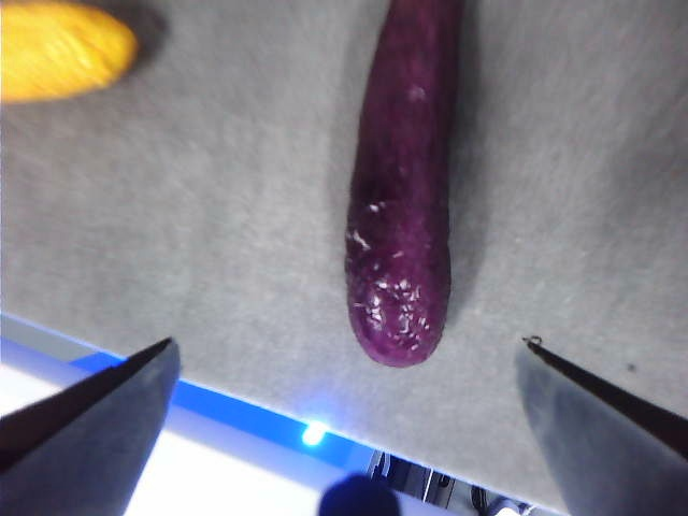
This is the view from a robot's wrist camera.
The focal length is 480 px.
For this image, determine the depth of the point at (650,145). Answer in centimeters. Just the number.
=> 17.7
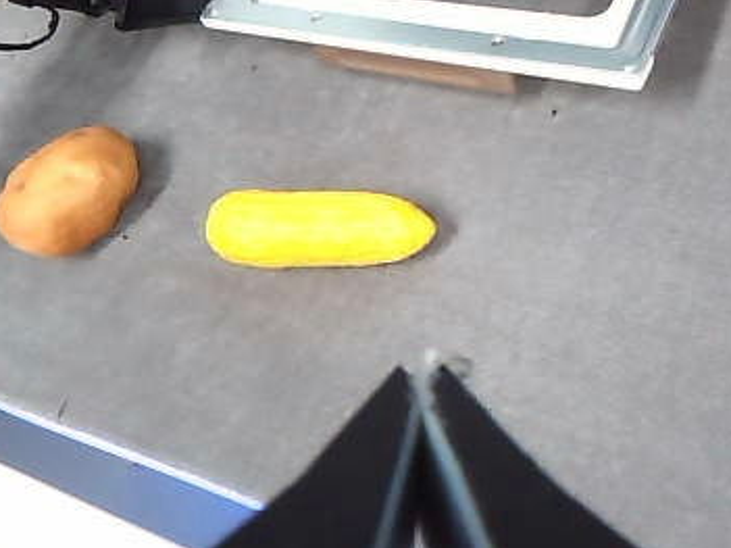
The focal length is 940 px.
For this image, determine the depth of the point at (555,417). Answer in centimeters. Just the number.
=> 45.1
